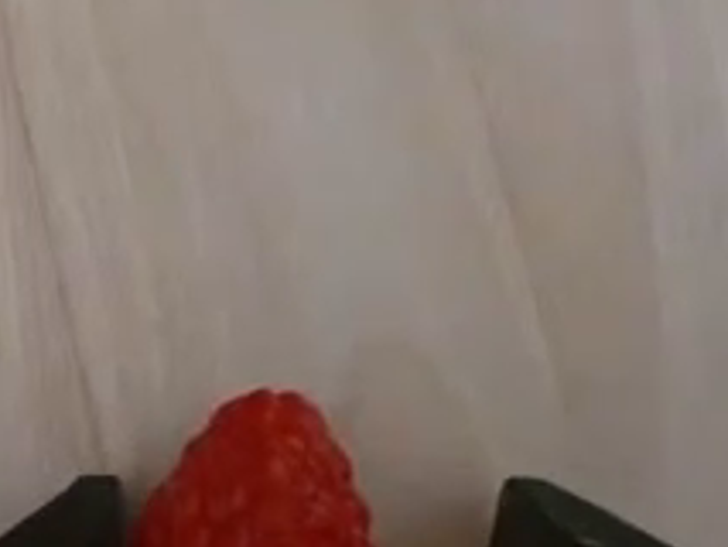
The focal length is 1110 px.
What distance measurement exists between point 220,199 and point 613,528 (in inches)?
1.67

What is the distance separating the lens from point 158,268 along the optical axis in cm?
9.3

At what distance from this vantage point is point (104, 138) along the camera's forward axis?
0.10 meters

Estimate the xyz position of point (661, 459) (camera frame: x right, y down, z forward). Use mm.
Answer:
(26, 17, 105)

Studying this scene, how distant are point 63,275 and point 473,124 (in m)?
0.04

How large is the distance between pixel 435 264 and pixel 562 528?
0.03m

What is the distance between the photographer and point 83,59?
3.80 inches

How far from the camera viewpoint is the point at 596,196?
106mm

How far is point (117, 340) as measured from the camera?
0.09 m

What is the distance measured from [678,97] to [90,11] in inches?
2.15

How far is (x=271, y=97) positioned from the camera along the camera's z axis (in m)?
0.10

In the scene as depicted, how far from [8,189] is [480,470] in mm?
48

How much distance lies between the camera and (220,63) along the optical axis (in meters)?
0.10

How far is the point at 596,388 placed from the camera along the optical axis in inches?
4.10

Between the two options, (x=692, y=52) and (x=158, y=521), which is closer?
(x=158, y=521)

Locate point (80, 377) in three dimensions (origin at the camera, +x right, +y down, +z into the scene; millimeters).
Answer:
(-24, 9, 90)

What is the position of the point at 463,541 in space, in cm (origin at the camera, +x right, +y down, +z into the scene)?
(0.8, 2.4, 9.8)

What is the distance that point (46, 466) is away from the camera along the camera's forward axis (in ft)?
0.29
